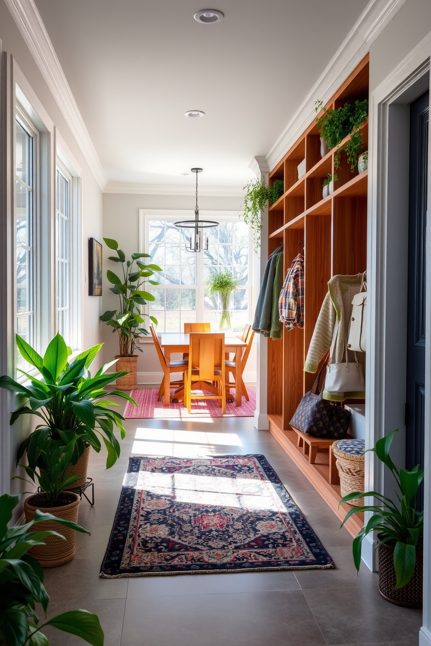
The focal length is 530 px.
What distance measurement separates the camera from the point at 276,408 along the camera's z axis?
518 cm

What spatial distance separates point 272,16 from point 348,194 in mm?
1065

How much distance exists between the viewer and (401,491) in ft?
7.02

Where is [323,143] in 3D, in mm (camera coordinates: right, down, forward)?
(713, -1191, 3523)

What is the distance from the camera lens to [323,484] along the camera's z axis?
11.0ft

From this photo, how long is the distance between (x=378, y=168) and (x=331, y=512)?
76.1 inches

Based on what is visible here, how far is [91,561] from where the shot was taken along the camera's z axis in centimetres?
251

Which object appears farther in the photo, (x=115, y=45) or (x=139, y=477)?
(x=139, y=477)

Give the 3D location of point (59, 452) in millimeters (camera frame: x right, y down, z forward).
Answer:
(-731, 609, 2496)

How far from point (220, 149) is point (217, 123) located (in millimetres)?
851

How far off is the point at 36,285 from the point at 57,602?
6.28 feet

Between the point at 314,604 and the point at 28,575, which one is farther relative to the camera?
the point at 314,604

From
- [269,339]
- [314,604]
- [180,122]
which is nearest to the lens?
[314,604]

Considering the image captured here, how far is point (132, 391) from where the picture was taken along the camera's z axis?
6.84 metres

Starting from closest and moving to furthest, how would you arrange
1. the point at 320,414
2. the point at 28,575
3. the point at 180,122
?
1. the point at 28,575
2. the point at 320,414
3. the point at 180,122

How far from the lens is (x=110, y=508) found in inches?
124

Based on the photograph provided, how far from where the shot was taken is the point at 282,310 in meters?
4.28

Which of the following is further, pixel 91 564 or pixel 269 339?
pixel 269 339

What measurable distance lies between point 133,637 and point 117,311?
5.51 metres

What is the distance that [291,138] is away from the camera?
4348 millimetres

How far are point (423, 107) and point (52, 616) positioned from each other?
2.52m

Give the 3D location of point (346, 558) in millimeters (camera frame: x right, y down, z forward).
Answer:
(625, 1129, 2547)

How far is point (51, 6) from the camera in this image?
101 inches
